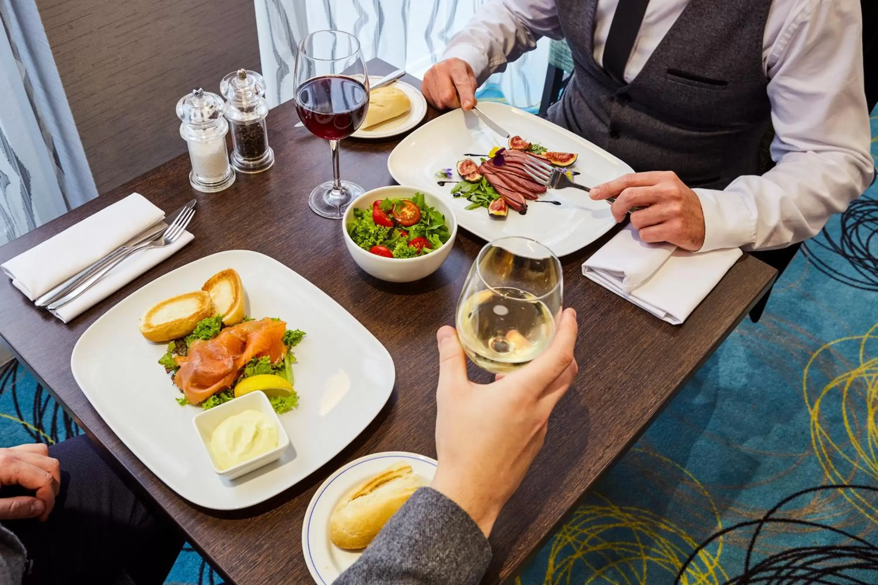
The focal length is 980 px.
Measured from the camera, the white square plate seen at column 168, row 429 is 86 cm away.
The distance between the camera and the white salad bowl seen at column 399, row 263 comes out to 94 cm.
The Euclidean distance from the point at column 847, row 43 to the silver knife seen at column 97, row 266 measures 83 cm.
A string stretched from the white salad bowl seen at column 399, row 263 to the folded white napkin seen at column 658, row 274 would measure 27 cm.
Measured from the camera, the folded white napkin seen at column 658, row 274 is 100 cm away.
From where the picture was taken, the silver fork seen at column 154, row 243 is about 100 cm away.
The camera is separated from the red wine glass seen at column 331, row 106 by 100 cm.
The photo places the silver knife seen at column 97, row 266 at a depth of 97 cm.
